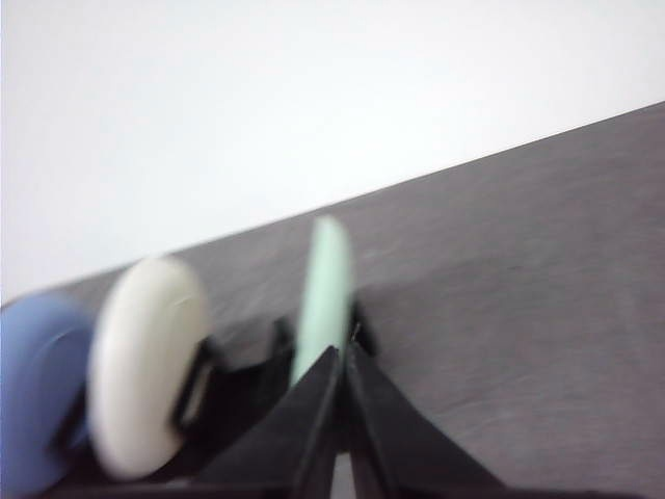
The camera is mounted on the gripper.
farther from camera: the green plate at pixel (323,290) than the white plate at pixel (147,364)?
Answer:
No.
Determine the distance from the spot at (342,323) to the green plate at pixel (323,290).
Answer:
3.2 centimeters.
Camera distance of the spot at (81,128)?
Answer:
77.3 centimeters.
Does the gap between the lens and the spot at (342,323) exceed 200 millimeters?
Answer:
Yes.
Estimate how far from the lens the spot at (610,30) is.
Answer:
61.8 centimeters.
